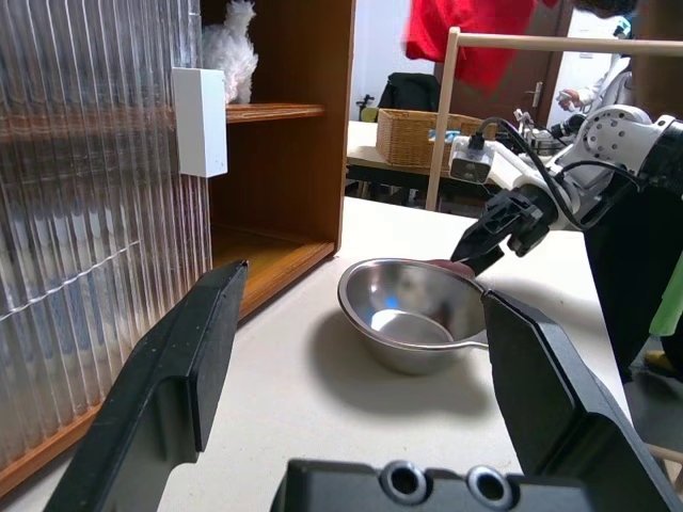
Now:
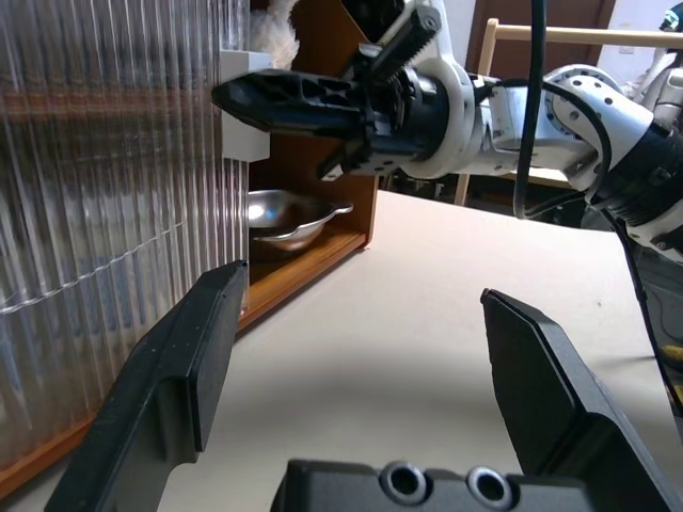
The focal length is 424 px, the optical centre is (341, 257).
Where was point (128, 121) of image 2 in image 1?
[77, 140]
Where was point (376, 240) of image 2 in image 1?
[345, 248]
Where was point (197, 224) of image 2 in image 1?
[156, 241]
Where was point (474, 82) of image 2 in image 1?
moved
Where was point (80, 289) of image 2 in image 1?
[31, 313]
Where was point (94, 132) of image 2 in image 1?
[40, 154]
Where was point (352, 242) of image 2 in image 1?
[321, 251]
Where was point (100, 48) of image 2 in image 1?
[43, 68]
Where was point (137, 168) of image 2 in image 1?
[88, 187]
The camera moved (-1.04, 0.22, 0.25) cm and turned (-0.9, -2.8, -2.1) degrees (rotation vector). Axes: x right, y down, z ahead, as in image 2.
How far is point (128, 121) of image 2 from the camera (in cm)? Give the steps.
In image 1: (77, 140)
Lens distortion: small
With the camera's turn undone = (77, 140) rotated by (0.9, 2.8, 2.1) degrees = (108, 127)
Parallax in x = 108 - 128 = -20 px
Pixels from centre = 108 - 341 = -233 px
Depth = (focal length · move right - pixels from centre · move ahead) / parallax = (424 · (-1.04) - (-233) · 0.25) / (-20) = (-440.96 - (-58.25)) / (-20) = -382.71 / (-20) = 19.1 cm
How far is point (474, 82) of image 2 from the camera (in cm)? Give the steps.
In image 1: it moved, so can't triangulate
Estimated depth ≈ 23.5 cm
